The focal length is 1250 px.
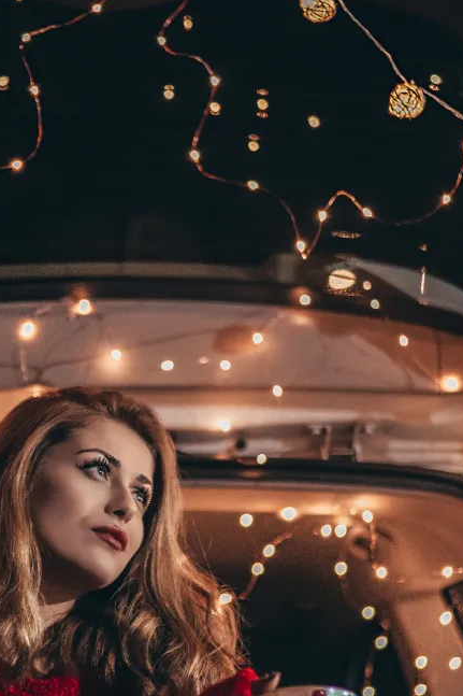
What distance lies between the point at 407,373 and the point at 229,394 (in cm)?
32

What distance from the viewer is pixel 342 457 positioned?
2.18 meters

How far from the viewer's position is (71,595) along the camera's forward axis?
1.83m

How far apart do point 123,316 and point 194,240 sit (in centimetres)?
19

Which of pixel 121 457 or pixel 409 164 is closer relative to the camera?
pixel 121 457

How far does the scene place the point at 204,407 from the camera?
2.16 m

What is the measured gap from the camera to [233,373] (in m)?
2.20

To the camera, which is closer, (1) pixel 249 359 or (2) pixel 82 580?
(2) pixel 82 580

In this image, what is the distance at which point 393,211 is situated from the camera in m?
2.26

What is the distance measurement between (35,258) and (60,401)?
0.40m

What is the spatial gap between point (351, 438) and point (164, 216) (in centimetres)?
51

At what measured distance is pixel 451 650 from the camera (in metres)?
2.12

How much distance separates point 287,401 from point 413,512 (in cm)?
29

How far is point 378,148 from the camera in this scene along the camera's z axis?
86.5 inches

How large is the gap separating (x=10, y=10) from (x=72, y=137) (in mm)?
236

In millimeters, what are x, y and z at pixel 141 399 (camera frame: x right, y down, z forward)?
(-156, 90, 2148)

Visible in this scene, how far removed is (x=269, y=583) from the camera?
229cm

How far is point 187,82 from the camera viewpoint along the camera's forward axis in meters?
2.12

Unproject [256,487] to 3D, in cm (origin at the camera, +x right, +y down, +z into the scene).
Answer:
(4, 24, 216)

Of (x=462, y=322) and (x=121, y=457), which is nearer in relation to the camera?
(x=121, y=457)

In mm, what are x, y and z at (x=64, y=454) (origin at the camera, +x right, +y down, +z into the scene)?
(-248, 158, 1840)
